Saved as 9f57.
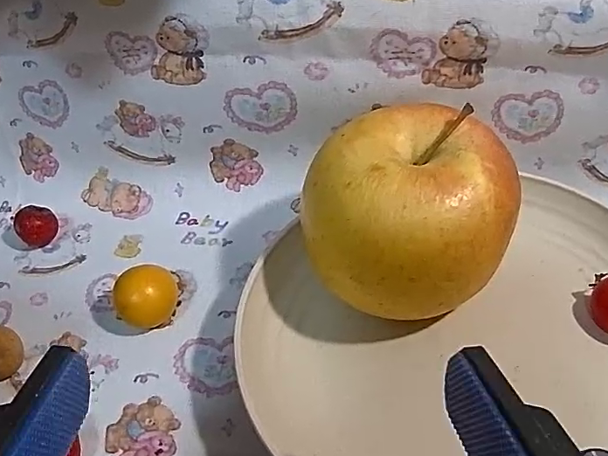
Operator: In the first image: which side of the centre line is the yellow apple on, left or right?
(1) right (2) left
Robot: 1
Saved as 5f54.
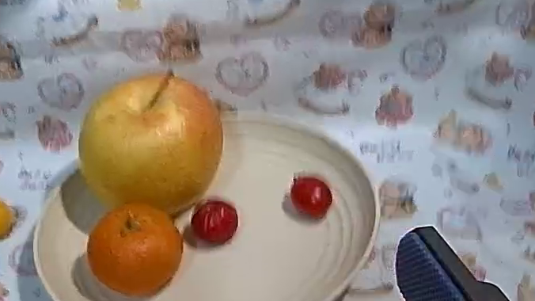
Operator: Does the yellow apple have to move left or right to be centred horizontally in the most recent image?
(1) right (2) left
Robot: 1
